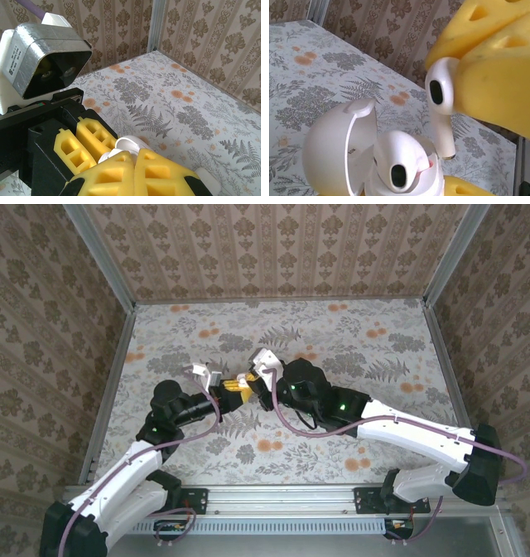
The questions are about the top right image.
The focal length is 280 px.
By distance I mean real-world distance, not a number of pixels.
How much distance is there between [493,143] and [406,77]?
32.7 centimetres

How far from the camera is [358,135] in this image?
0.08m

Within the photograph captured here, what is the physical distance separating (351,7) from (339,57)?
0.22 meters

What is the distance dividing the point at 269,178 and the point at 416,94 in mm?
435

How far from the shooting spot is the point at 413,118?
2.050 feet

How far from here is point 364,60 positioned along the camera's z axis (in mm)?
773

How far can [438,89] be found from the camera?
7.2 cm

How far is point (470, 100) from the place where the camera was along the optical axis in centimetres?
7.2

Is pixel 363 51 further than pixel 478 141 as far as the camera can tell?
Yes

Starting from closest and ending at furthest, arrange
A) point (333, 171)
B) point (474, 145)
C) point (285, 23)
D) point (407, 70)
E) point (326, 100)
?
point (333, 171)
point (326, 100)
point (474, 145)
point (285, 23)
point (407, 70)

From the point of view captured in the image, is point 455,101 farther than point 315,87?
No

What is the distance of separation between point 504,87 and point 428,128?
0.55 meters

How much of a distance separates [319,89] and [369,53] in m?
0.34

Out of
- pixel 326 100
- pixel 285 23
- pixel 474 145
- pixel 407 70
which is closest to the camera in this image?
pixel 326 100

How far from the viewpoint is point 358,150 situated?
0.08 metres

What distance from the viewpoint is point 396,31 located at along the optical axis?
82.3 cm

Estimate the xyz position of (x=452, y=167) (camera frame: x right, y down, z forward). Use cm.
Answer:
(10.1, 13.4, 53.3)

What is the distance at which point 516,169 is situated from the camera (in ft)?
2.03

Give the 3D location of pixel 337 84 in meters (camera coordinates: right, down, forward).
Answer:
(-0.138, -0.031, 0.615)

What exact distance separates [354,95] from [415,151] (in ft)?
1.79

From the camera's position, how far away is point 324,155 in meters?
0.06

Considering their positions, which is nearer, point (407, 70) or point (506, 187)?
point (506, 187)

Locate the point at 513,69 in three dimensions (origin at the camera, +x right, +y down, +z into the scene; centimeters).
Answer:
(2.6, -0.7, 6.4)
